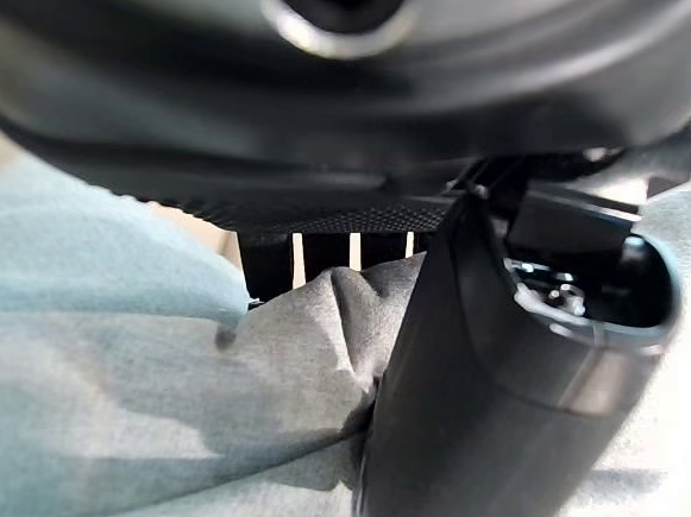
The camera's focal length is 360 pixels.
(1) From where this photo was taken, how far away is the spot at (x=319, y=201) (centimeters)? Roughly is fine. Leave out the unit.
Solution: 7
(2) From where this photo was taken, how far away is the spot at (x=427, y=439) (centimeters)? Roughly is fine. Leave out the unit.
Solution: 8
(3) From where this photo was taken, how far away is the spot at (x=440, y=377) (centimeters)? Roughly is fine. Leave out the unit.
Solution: 7
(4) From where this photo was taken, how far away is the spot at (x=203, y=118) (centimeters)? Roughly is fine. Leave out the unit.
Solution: 5
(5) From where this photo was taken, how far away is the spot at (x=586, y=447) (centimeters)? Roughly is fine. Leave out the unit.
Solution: 6
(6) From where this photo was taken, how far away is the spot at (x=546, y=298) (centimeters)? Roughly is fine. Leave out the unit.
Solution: 6
